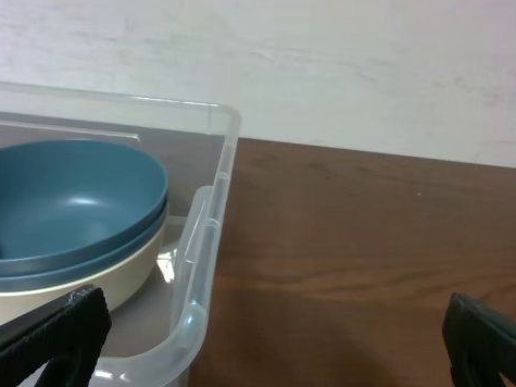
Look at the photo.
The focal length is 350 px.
Only counting the approach direction, the cream bowl at <120, 282> is forward of the fingertip plane by 125 millimetres.
The left/right gap between the gripper fingers and the cream bowl at <120, 282> measures 106 millimetres left.
